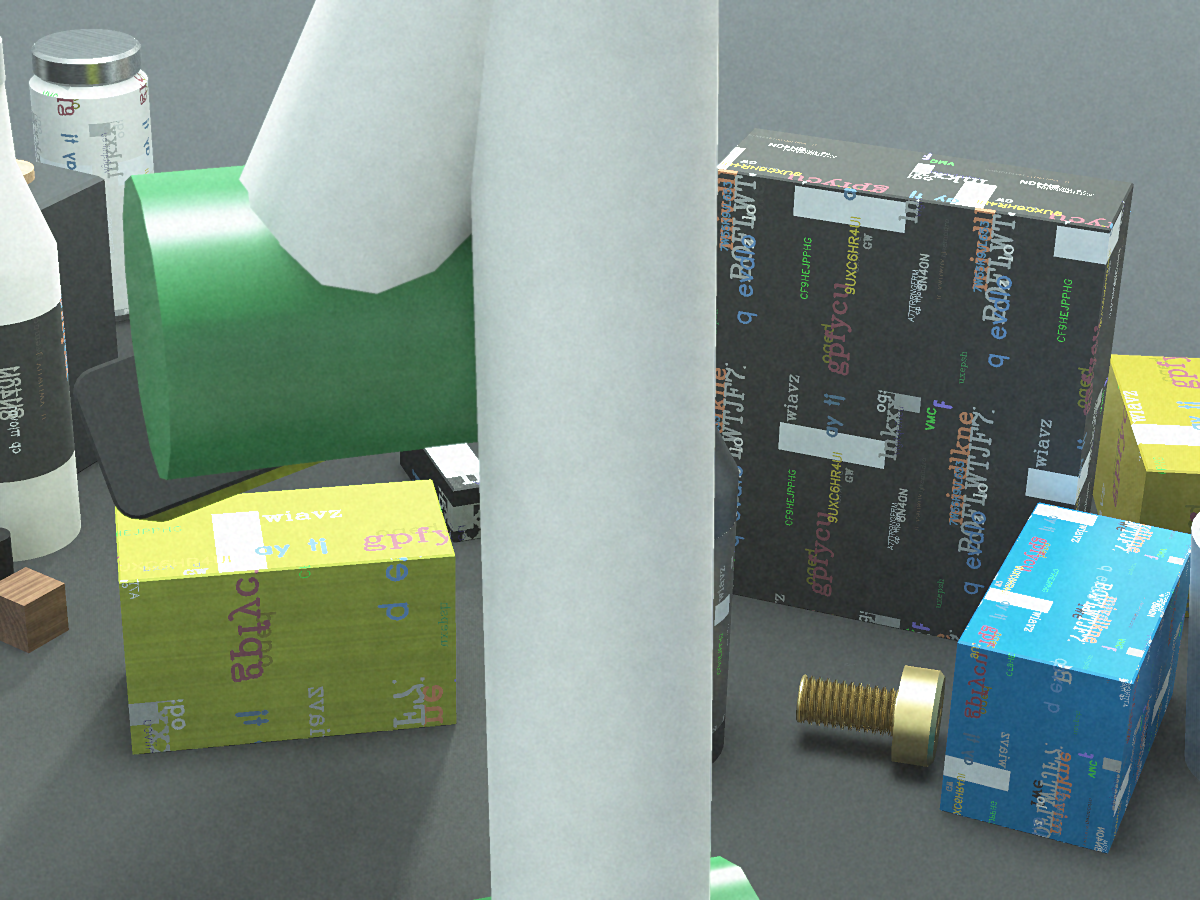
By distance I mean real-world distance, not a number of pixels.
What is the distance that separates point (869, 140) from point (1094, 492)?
1.620 feet

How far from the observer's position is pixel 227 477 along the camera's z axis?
27.82 inches

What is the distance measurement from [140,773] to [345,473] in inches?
10.19

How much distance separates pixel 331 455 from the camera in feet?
1.84

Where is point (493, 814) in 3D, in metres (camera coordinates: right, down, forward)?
(-0.026, 0.090, 0.587)

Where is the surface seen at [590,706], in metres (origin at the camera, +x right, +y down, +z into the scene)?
(-0.002, 0.060, 0.553)

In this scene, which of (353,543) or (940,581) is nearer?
(353,543)

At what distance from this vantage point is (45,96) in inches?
48.75

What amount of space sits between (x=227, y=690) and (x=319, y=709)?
38mm

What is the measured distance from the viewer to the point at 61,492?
1.07 metres

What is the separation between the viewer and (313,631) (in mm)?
923

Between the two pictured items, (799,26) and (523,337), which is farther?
(799,26)

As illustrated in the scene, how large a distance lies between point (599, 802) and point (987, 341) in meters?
0.44

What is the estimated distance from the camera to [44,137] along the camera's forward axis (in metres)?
1.25

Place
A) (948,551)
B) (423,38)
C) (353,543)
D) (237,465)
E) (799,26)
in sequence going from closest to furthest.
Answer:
(423,38) < (237,465) < (353,543) < (948,551) < (799,26)

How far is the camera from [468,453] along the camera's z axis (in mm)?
1107

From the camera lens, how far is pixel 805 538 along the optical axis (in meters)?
1.03

